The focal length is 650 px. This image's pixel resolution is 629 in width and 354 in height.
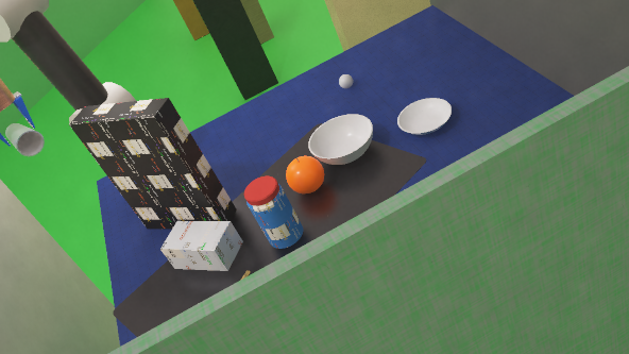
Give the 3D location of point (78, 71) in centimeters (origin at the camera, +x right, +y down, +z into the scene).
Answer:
(-48.3, -21.5, 134.4)

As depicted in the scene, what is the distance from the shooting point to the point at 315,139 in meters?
1.373

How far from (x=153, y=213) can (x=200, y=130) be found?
346 millimetres

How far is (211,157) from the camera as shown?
1531 millimetres

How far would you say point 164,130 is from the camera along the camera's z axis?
1.160 m

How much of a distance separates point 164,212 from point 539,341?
80.3 cm

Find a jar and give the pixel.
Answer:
[273, 212]

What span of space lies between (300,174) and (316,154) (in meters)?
0.096

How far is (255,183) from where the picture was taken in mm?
1173

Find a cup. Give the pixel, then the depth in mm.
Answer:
[27, 141], 1708 mm

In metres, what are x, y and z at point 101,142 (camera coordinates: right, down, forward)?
(-0.402, -0.064, 1.241)

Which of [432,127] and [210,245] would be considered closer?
[210,245]

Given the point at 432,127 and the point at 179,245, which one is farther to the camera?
the point at 432,127

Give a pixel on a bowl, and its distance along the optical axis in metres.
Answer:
[424, 116], 1.356 metres

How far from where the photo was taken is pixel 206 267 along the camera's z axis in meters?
1.240

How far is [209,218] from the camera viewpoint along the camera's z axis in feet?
4.287

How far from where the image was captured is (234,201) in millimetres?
1377

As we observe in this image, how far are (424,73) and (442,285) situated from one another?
2.836 feet

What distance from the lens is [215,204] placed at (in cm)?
128.7
